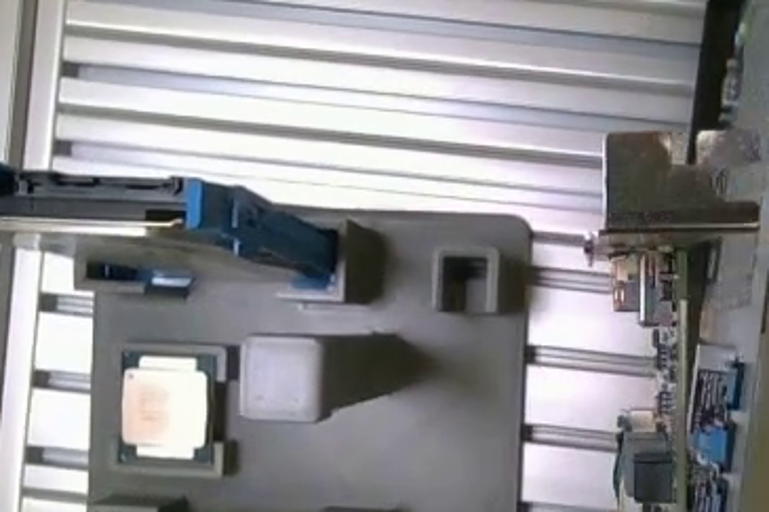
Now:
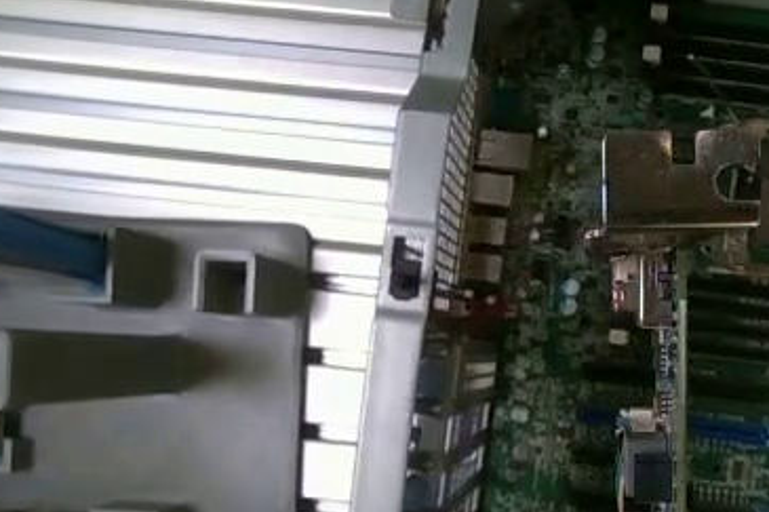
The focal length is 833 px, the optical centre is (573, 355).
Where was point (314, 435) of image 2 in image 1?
[530, 436]
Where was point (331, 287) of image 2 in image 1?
[547, 282]
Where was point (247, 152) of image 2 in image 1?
[461, 140]
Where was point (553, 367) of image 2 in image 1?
out of view
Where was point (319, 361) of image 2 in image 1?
[535, 359]
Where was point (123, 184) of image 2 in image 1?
[327, 173]
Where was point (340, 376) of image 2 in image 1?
[556, 374]
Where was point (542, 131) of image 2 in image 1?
out of view
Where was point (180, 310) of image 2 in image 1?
[394, 307]
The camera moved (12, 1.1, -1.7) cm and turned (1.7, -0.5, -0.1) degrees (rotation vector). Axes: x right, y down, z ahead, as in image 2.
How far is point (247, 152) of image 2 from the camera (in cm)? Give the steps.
Match in image 1: (461, 140)
Lens distortion: small
Without the rotation = (461, 140) rotated by (-1.7, 0.5, 0.1) degrees = (470, 166)
Disparity in x = 470 - 247 = 223 px
Pixels from centre = 470 - 573 = -103 px
Depth = (focal length * move right - pixels from centre * move ahead) / disparity = (833 * 12 - (-103) * (-1.7)) / 223 = (9996 - 175.1) / 223 = 9820.9 / 223 = 44.0 cm
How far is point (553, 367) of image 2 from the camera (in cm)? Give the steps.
Match in image 1: out of view, so can't triangulate
Estimated depth: about 40.9 cm
